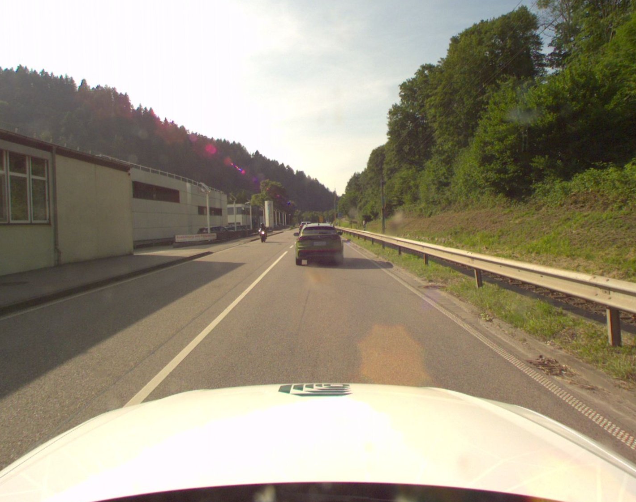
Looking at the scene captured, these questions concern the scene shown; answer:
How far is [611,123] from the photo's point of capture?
26.9m

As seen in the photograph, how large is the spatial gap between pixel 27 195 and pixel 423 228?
3747cm

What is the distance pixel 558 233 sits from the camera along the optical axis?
21.3 meters

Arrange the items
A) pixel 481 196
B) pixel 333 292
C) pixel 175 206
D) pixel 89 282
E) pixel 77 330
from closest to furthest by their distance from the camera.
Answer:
pixel 77 330
pixel 333 292
pixel 89 282
pixel 481 196
pixel 175 206

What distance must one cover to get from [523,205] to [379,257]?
17635 mm

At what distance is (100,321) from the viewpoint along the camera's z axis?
7.00 m

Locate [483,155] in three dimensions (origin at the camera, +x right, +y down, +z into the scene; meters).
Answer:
(12.00, -6.90, 31.55)

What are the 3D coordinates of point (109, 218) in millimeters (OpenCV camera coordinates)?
(-9148, -1416, 18705)

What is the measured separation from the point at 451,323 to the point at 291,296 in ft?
12.0

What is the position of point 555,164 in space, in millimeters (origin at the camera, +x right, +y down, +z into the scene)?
(15234, -5555, 28015)

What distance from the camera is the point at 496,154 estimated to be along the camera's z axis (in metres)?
29.5

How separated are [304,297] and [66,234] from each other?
1095cm

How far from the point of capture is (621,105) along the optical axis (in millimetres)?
29225

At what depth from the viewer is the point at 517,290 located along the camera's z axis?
8382 mm

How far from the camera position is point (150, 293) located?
9849mm

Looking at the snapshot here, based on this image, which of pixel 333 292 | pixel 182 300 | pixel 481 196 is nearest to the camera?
pixel 182 300

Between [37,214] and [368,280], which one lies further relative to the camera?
[37,214]

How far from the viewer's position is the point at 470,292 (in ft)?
27.1

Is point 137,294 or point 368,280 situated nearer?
point 137,294

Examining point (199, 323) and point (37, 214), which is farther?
point (37, 214)

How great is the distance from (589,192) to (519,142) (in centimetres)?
686

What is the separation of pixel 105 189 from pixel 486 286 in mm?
16012

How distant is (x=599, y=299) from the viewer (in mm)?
4774
